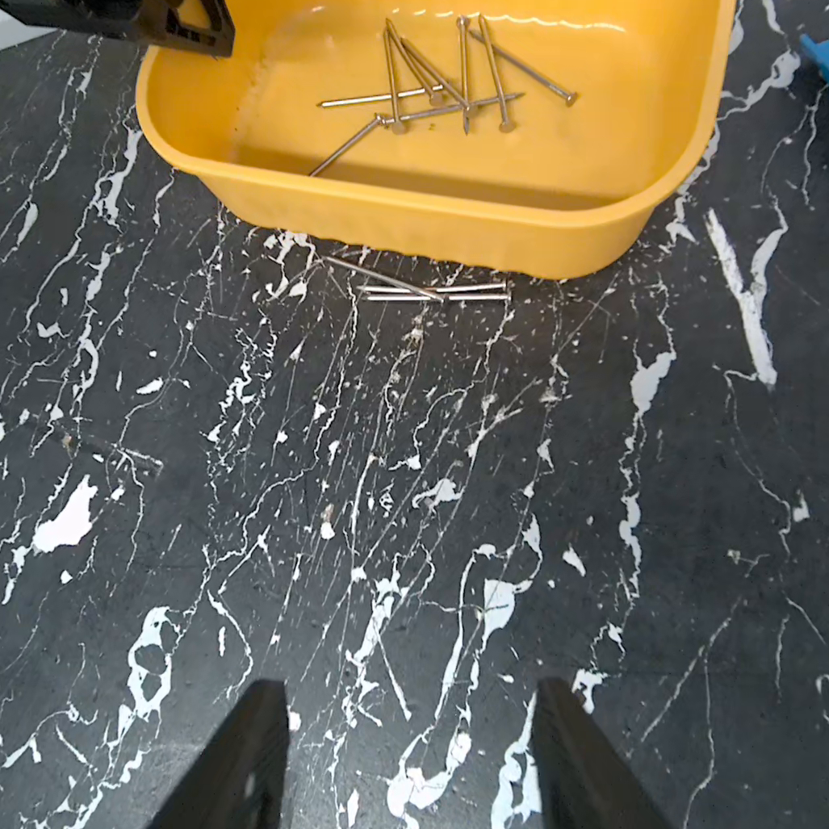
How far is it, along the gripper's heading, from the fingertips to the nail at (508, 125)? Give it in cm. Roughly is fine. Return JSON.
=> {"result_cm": 25}
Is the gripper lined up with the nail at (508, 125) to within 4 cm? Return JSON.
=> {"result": false}
